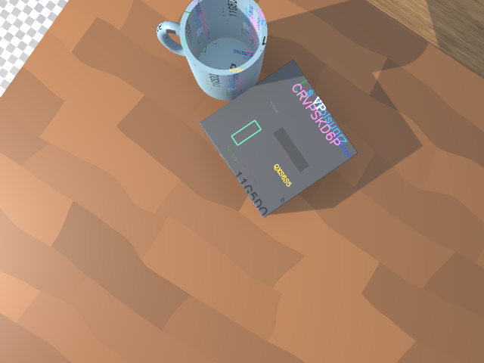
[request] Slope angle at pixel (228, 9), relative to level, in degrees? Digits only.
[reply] 90
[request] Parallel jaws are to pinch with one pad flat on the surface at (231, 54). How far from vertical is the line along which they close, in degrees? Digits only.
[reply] 0
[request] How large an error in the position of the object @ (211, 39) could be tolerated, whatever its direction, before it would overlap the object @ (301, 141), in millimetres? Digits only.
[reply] 4
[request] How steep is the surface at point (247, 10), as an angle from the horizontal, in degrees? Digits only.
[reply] 90
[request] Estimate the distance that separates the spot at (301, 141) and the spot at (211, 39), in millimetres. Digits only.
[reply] 143
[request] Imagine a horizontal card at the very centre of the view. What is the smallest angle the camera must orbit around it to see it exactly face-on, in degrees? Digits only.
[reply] 2
